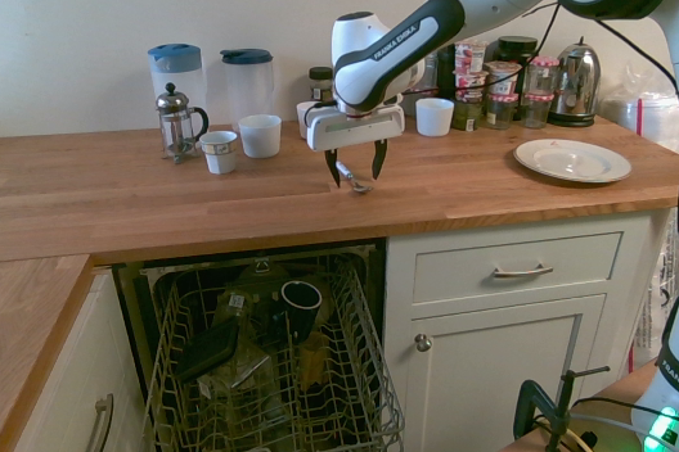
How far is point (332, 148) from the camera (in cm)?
102.9
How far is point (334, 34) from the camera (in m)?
0.916
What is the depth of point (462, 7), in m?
0.701
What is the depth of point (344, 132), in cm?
101.2
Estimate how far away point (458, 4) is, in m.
0.701
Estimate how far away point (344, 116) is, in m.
0.993
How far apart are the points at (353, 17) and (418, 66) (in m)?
0.143
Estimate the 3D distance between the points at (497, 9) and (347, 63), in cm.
23.8
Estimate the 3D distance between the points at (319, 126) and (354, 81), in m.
0.191
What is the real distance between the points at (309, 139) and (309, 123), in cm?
3.1
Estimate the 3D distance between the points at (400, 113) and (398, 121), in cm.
1.9
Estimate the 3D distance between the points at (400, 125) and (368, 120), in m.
0.072
